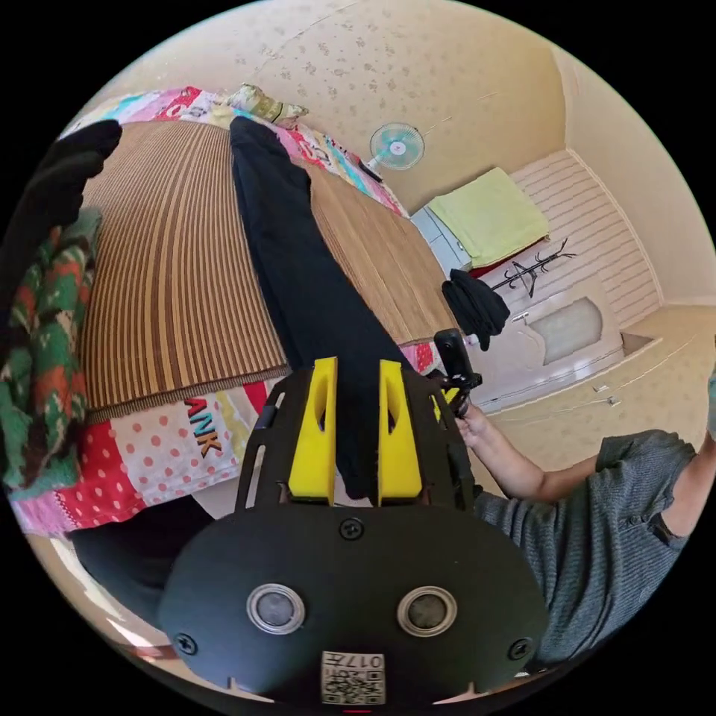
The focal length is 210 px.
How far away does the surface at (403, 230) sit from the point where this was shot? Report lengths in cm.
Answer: 104 cm from the camera.
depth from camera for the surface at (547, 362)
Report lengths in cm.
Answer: 199 cm.
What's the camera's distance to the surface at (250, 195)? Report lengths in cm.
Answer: I'd estimate 30 cm.
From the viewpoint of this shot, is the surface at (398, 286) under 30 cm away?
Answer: No
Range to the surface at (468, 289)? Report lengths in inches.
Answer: 39 in.
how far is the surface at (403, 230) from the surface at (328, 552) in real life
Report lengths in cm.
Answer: My estimate is 131 cm.
